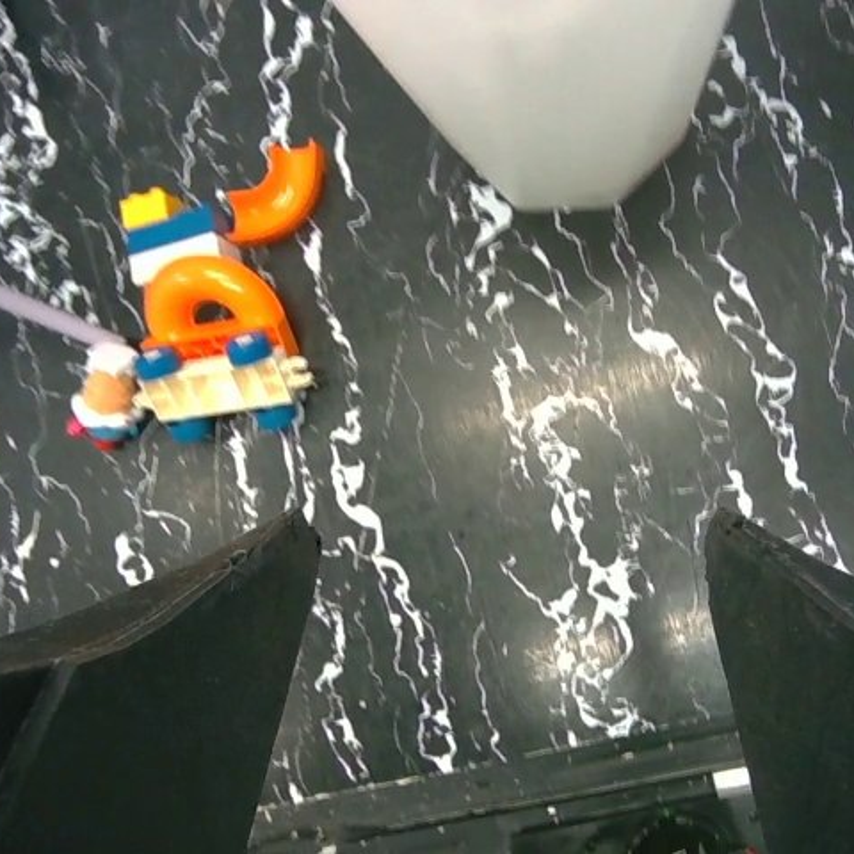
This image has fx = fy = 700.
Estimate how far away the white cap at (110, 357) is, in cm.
44.1
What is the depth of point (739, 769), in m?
0.421
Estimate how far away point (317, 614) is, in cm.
46.5
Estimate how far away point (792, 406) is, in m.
0.429
